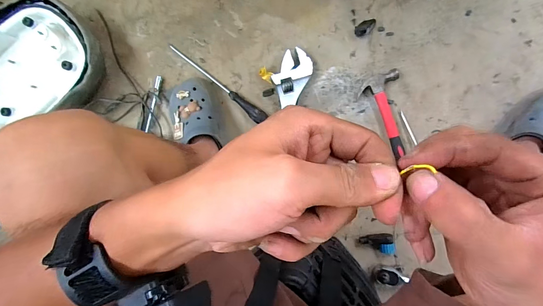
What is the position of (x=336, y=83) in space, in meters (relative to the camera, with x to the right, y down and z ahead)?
(0.146, -0.155, 0.646)

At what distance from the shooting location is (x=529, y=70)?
0.608 metres

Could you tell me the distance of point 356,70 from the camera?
64.1 cm

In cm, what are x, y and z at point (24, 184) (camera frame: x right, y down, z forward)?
(-18.8, 2.4, 22.0)

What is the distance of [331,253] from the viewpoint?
1.765ft

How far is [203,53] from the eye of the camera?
0.675 m

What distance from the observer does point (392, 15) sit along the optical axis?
2.093 feet

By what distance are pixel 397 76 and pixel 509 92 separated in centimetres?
23.3

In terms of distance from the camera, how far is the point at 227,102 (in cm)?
66.5

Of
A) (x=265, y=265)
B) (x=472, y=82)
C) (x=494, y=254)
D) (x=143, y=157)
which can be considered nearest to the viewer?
(x=494, y=254)

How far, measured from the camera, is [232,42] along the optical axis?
669 millimetres

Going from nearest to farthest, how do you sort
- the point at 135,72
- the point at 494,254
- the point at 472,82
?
the point at 494,254
the point at 472,82
the point at 135,72

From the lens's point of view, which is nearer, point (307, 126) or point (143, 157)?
point (307, 126)

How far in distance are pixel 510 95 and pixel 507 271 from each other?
2.119 ft

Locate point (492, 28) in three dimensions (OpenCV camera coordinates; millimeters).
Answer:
(467, -262, 610)

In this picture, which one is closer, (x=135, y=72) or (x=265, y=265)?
(x=265, y=265)

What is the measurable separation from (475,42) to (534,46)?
0.121m

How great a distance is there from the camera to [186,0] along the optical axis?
0.689 meters

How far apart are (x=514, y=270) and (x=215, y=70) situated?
0.643 m

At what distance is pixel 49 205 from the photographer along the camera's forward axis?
223mm

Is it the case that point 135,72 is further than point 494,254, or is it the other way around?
point 135,72

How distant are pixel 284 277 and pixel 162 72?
1.738ft

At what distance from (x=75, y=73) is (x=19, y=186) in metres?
0.514
